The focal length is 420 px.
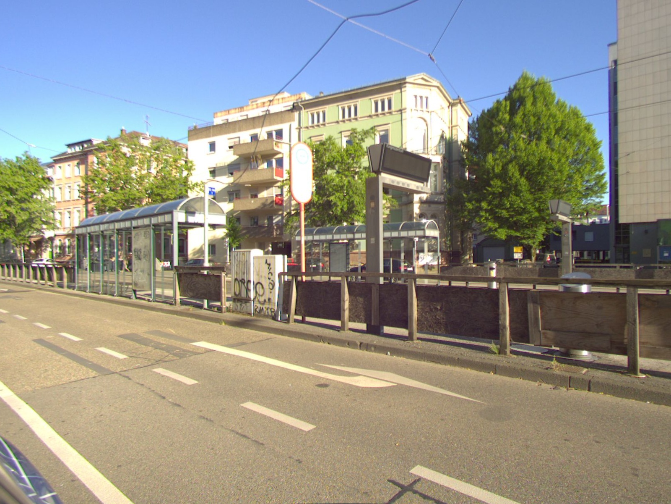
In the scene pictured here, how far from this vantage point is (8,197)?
171 ft

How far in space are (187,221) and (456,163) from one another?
3303cm

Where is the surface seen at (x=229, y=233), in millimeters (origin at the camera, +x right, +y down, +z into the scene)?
(-9786, -1632, 38944)

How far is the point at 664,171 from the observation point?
31230mm

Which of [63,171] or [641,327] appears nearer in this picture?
[641,327]

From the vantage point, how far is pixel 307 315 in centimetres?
811

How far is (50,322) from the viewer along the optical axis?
9.81 metres

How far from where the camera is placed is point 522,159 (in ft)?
92.4

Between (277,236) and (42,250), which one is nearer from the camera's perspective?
(277,236)

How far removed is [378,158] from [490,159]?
25.2 m

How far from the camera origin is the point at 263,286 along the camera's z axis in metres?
9.08

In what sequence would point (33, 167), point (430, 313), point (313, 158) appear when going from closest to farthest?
point (430, 313), point (313, 158), point (33, 167)

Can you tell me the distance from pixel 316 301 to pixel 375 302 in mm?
1390

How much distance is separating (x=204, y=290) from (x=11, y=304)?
8.10 meters

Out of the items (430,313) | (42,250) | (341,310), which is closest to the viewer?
(430,313)

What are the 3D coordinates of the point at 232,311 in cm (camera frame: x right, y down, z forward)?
(-241, 136, 989)

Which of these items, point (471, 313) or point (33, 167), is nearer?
point (471, 313)

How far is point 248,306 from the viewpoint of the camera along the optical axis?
936 cm

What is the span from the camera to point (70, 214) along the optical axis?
6009 cm

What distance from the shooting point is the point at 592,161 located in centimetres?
3050

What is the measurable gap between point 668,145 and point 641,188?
3.47 m

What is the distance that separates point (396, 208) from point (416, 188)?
2833 centimetres

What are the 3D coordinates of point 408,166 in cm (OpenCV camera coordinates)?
(137, -155, 781)
